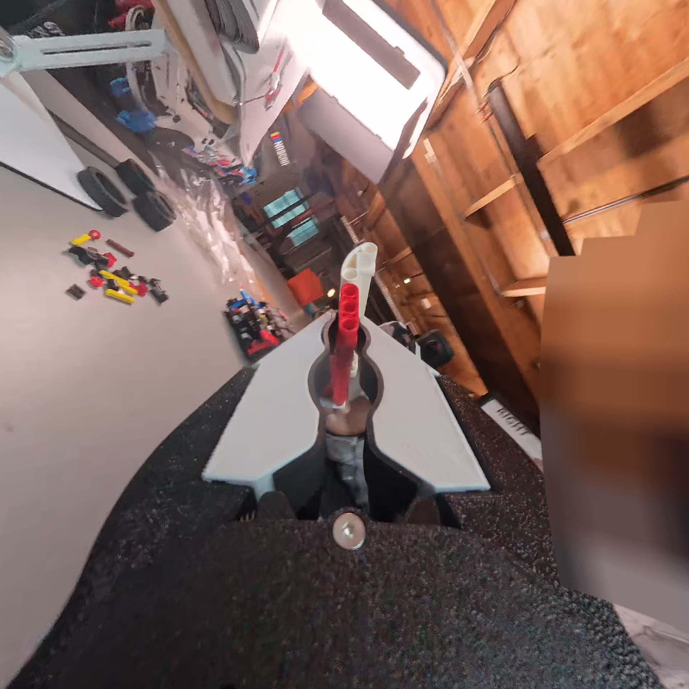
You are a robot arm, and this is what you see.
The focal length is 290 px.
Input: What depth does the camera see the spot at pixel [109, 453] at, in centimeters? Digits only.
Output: 14.5
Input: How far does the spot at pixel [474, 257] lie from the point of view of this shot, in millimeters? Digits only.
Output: 4053
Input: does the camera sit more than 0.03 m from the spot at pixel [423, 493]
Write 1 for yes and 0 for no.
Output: 1
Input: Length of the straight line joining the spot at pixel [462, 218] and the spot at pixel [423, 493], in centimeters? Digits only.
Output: 451.7
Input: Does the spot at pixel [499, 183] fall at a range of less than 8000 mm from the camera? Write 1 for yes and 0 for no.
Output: 1
